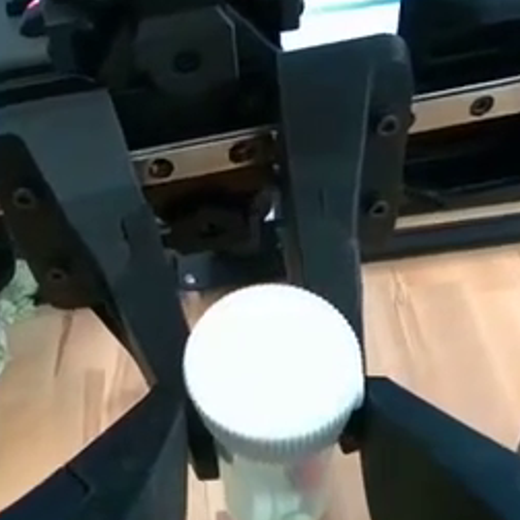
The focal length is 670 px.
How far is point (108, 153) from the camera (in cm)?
13.5
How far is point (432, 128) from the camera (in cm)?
16.5
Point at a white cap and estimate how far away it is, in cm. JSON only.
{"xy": [275, 364], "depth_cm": 10.1}
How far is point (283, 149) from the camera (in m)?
0.14
